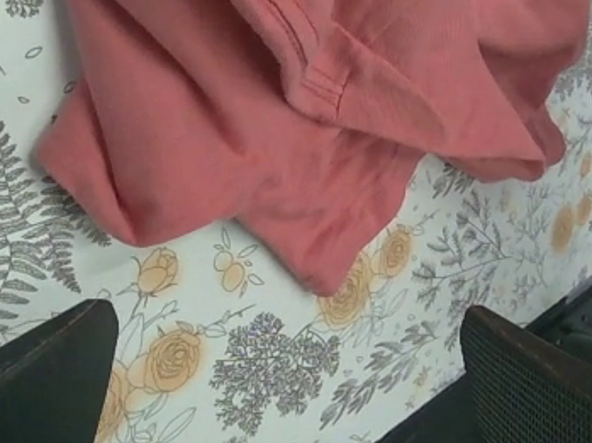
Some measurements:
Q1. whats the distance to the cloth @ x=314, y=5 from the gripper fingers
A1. 4 inches.

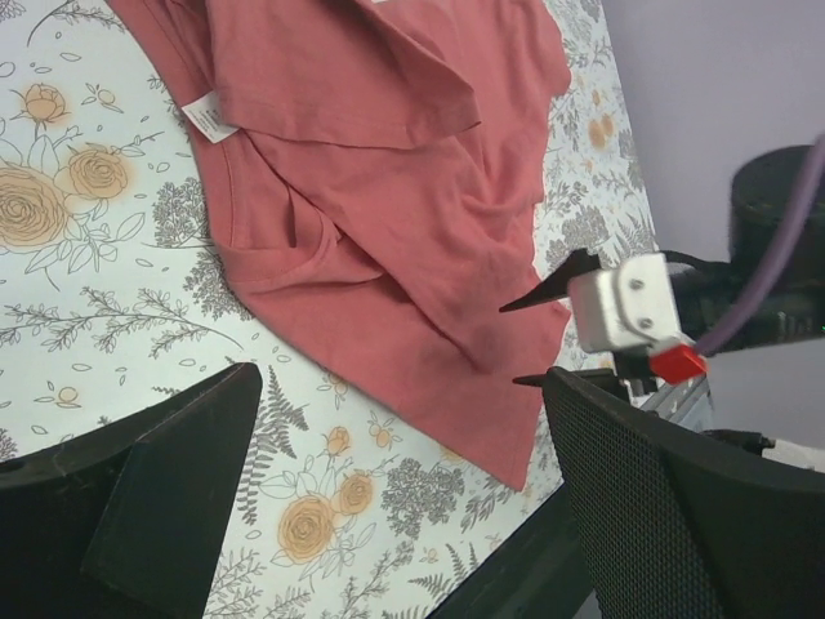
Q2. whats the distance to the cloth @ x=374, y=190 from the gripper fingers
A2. 9 inches.

